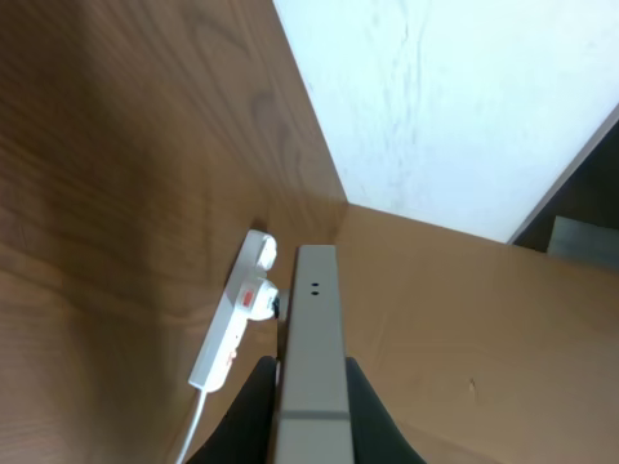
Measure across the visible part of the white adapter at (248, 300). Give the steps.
Physical size: about 20.8 cm
Opposite edges: (213, 391), (273, 239)
Size in pixels = sqrt((273 - 213)^2 + (391 - 239)^2) = 163 px
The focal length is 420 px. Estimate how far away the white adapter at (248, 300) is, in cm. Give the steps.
Depth = focal length * physical size / size in pixels = 420 * 20.8 / 163 = 53.6 cm
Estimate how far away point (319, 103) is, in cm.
61.4
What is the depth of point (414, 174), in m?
0.726
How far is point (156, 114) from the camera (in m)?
0.329
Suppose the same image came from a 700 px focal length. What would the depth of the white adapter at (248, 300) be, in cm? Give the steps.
Depth = focal length * physical size / size in pixels = 700 * 20.8 / 163 = 89.3 cm
